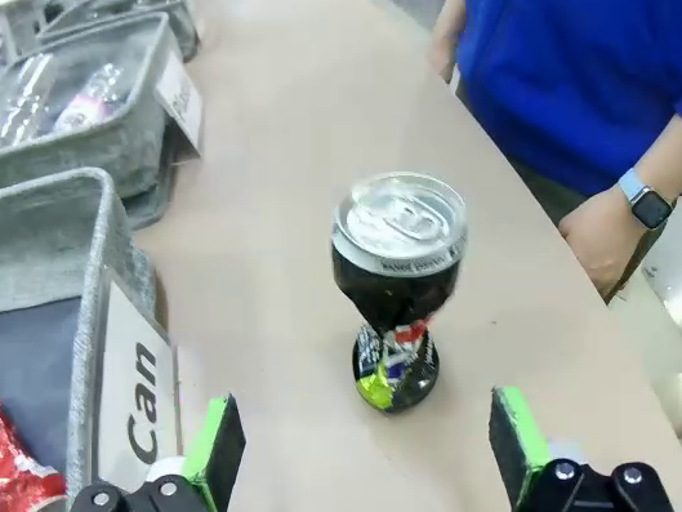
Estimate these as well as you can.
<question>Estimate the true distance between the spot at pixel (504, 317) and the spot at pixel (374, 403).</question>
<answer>0.113 m</answer>
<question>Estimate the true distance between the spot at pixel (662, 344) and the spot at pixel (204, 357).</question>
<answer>1.509 m</answer>
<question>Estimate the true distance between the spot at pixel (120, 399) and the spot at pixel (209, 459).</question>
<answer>0.113 m</answer>
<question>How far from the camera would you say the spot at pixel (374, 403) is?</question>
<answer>0.250 m</answer>
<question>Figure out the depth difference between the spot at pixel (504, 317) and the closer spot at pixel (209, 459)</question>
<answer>0.194 m</answer>
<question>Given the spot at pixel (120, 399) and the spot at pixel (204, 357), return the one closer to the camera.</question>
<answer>The spot at pixel (120, 399)</answer>
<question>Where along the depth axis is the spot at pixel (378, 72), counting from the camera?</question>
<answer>0.562 m</answer>
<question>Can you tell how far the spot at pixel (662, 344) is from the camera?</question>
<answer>1.254 m</answer>
